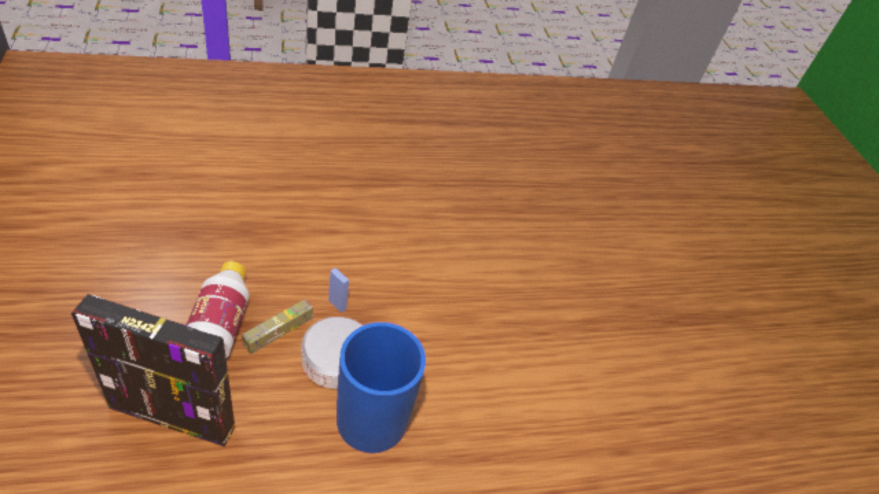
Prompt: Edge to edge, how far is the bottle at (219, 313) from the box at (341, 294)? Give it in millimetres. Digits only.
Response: 99

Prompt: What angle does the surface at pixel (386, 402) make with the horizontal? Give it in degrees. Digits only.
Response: 90

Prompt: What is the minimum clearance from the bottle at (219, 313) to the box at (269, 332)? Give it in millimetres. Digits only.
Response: 6

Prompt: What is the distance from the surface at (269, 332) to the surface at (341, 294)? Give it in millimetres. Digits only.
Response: 99

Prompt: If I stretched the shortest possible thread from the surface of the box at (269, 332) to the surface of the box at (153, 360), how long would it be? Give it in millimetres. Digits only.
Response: 91

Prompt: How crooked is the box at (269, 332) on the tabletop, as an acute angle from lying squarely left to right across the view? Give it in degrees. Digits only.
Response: 43

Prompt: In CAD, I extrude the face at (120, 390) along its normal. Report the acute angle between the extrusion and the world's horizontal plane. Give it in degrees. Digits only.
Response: 0

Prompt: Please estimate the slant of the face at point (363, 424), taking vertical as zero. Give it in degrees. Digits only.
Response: 1

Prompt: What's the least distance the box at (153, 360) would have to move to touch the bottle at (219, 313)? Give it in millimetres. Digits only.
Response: 61

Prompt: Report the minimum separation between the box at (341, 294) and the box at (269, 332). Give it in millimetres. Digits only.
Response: 33

